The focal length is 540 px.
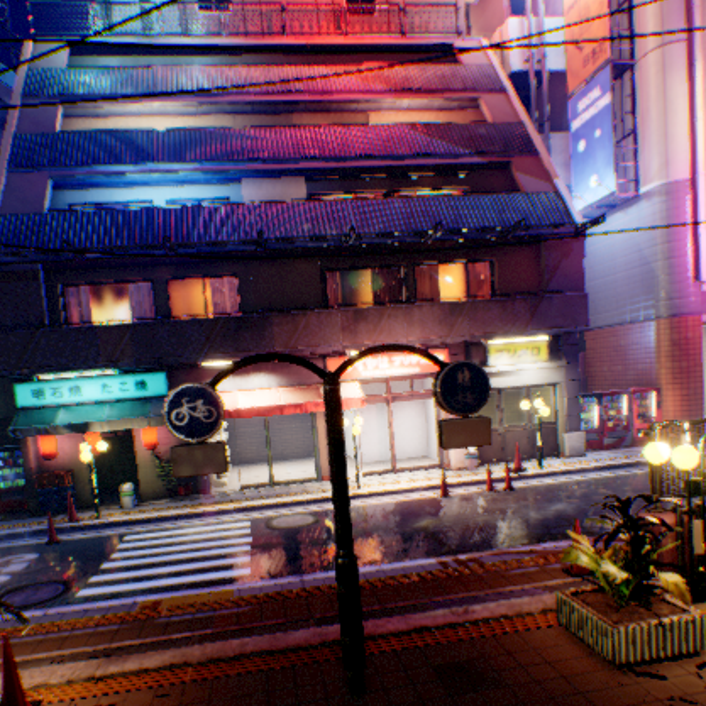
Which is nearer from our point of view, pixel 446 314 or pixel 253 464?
pixel 446 314

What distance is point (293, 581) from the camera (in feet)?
28.3

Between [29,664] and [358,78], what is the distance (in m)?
21.6

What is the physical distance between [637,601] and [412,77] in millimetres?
21311

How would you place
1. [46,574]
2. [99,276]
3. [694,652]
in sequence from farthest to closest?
[99,276]
[46,574]
[694,652]

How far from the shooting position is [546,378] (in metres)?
18.5

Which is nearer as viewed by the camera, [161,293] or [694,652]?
[694,652]

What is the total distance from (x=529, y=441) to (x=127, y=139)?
16692 millimetres

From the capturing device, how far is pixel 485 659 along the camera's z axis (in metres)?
5.50

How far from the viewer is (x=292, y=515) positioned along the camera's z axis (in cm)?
1407

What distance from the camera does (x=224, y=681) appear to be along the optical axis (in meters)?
5.35

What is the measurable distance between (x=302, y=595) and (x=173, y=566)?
3.86 metres

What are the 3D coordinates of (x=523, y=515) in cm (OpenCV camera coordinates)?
(398, 386, 1246)

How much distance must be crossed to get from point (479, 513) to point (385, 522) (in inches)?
91.2

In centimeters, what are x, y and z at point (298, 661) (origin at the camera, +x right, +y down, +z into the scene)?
(-61, 347, 566)

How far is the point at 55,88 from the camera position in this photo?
64.8 ft

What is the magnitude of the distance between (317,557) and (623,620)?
630 centimetres

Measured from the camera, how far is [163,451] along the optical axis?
55.6ft

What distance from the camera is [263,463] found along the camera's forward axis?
75.5ft

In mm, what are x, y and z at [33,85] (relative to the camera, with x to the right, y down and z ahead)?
(-11138, -9087, 19715)

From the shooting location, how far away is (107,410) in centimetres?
1572

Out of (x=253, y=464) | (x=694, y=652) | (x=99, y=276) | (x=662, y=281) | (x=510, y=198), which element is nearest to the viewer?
(x=694, y=652)

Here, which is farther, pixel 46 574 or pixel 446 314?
pixel 446 314
